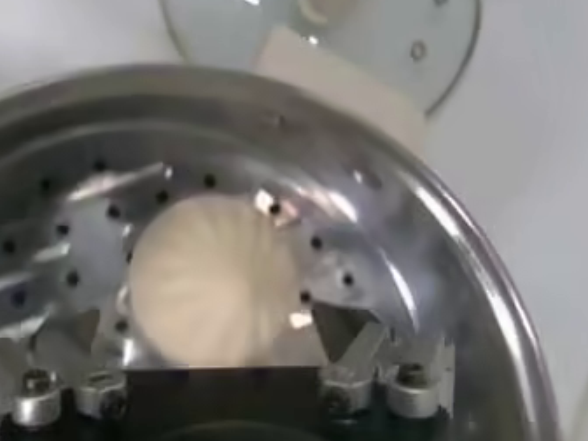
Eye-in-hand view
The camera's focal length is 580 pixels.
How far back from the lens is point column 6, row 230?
24.3 cm from the camera.
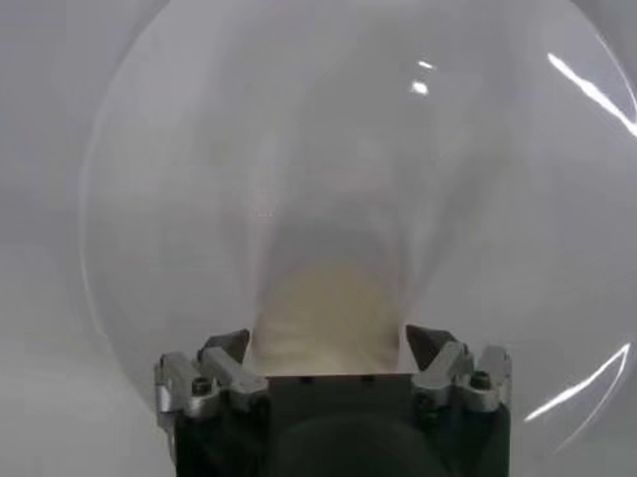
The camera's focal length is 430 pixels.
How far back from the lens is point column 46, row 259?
25.0 cm from the camera.
